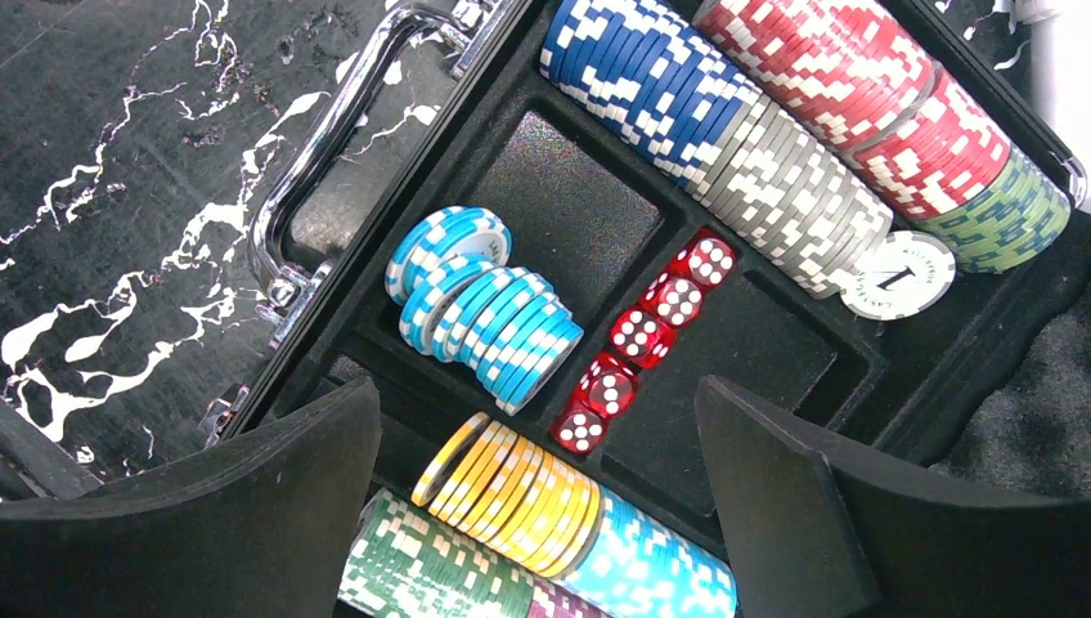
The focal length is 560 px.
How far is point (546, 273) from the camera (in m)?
0.211
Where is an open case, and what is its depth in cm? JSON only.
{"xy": [566, 219], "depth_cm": 20.8}
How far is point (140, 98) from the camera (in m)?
0.188
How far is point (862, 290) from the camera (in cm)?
21.9
